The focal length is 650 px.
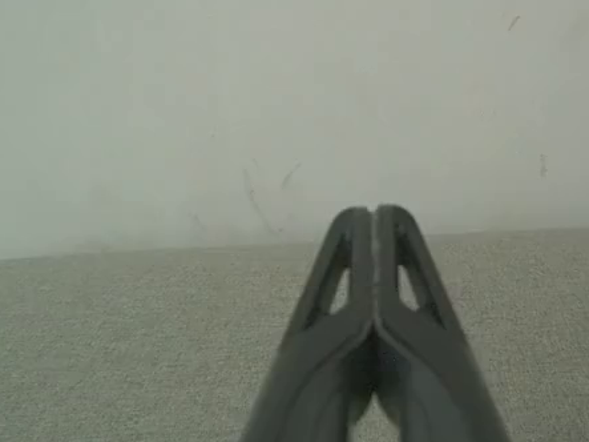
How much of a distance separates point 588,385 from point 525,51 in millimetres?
282

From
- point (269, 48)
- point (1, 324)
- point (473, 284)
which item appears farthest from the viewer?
point (269, 48)

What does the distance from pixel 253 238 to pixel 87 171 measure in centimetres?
15.6

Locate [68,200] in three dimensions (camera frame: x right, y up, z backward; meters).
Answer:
(-0.199, 0.021, -0.623)

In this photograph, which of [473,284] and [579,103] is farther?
[579,103]

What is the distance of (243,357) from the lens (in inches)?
14.57

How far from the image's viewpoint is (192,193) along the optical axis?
60.2cm

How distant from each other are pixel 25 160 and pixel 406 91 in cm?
33.5

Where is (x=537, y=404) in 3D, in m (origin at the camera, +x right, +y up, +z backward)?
(0.110, -0.083, -0.297)

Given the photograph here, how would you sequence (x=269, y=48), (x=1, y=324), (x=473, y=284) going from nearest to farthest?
(x=473, y=284)
(x=1, y=324)
(x=269, y=48)

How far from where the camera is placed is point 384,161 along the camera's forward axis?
558 millimetres

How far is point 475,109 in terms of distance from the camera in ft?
1.70

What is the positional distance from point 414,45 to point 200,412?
1.010 feet

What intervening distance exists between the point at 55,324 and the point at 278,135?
0.22m

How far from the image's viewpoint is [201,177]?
591mm

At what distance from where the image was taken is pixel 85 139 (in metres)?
0.58

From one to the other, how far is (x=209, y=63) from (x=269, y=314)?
22.6 cm

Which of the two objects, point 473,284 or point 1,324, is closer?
point 473,284

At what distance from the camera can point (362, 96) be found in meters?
0.53

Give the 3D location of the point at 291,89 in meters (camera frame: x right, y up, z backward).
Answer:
(-0.002, 0.107, -0.533)

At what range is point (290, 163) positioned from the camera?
0.57 metres

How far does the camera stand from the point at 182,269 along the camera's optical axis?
0.48m
